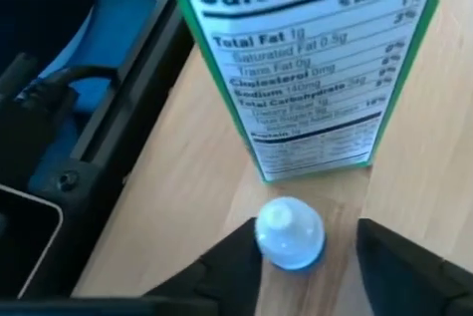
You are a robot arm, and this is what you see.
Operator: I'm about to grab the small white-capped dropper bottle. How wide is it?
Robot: 0.8 in
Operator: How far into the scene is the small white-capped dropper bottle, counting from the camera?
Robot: 3.3 in
